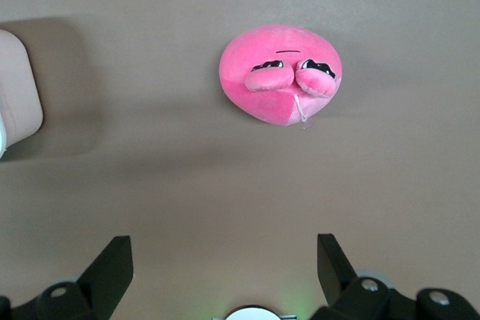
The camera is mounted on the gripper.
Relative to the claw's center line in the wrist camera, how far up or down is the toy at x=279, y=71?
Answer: Up: 10 cm
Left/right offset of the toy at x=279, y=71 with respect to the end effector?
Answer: Right: 5 cm
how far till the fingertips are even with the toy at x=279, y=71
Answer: 23 cm
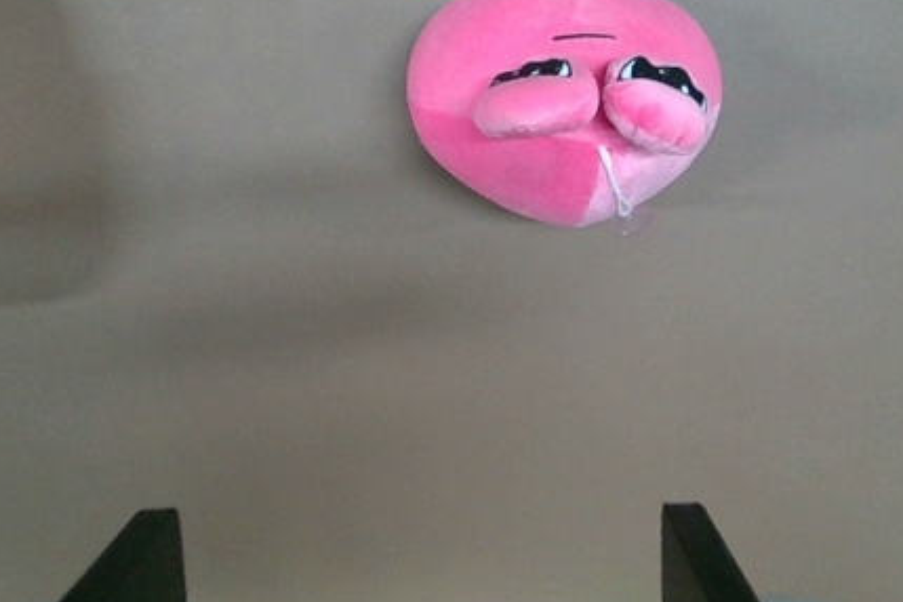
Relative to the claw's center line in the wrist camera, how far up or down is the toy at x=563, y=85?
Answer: Up: 10 cm
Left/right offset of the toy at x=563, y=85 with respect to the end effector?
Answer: Right: 5 cm
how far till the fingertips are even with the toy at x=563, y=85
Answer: 24 cm
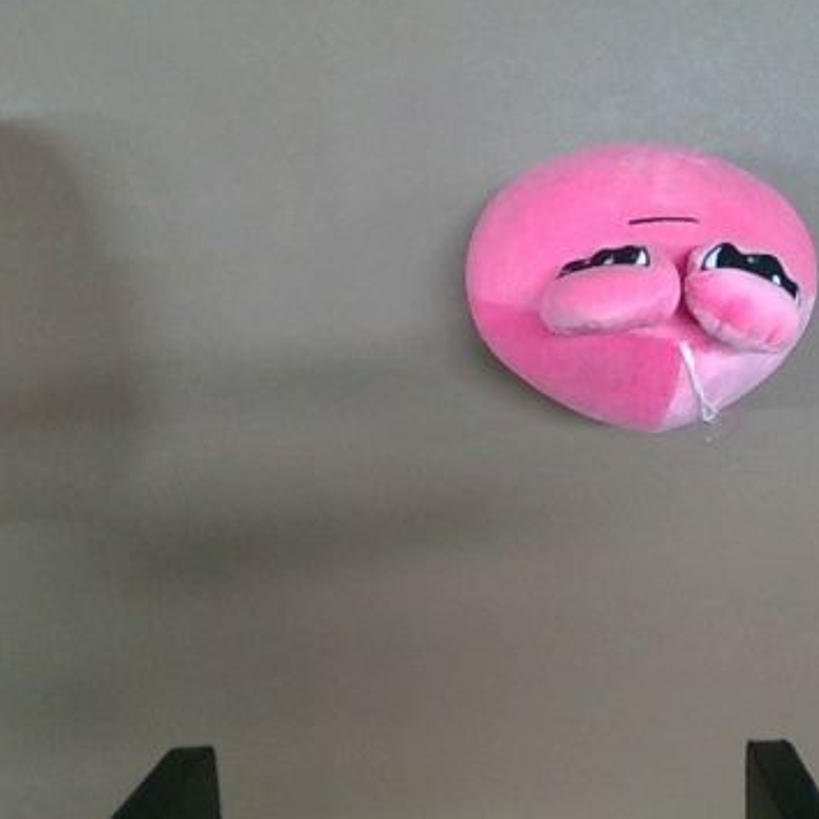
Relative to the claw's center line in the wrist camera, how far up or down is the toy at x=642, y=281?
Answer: Up: 10 cm
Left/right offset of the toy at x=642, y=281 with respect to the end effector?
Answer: Right: 5 cm
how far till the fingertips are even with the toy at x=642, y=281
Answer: 22 cm
